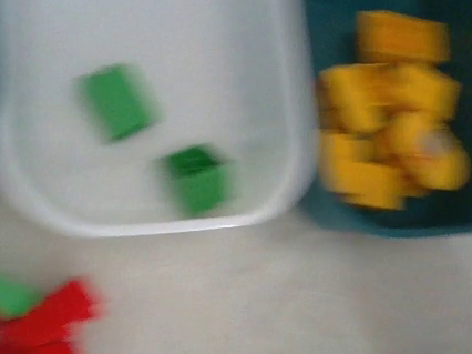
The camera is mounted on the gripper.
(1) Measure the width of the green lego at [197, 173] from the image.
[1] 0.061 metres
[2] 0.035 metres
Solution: 2
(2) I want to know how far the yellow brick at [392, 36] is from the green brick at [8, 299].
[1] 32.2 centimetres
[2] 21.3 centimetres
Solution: 1
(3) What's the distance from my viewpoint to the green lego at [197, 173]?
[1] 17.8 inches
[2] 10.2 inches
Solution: 2
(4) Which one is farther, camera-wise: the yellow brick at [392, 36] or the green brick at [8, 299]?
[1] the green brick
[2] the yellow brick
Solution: 2
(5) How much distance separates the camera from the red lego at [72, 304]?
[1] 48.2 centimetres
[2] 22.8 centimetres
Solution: 2
